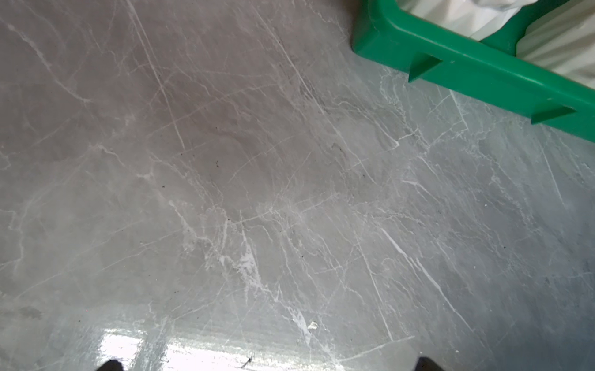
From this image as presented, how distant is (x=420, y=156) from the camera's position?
260 millimetres

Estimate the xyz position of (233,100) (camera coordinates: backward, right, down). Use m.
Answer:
(-0.217, -0.047, -0.057)

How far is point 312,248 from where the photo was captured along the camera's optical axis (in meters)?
0.23

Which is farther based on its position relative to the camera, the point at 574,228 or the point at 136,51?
the point at 574,228

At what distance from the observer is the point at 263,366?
0.21 m

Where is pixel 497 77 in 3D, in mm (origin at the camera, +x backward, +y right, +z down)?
(-214, 130, -65)

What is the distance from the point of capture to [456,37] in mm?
197

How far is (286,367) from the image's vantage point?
0.22 meters

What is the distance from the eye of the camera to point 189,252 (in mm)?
201

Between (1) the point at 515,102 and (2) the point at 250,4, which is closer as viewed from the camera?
(2) the point at 250,4

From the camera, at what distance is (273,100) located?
0.739 feet

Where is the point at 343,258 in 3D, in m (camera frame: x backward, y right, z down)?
(-0.235, 0.035, 0.055)

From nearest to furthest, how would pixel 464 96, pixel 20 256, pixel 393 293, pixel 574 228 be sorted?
pixel 20 256, pixel 393 293, pixel 464 96, pixel 574 228

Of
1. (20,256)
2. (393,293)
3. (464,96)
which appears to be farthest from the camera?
(464,96)

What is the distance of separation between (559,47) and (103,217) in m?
0.35

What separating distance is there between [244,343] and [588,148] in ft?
1.19

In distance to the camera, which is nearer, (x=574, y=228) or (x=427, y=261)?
(x=427, y=261)

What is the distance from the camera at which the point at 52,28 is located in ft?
0.60

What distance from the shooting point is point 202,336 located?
200 mm

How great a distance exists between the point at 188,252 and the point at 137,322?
0.06m

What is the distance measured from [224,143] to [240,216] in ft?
0.17

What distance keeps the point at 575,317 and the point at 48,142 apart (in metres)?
0.47

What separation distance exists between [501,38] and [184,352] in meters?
0.35
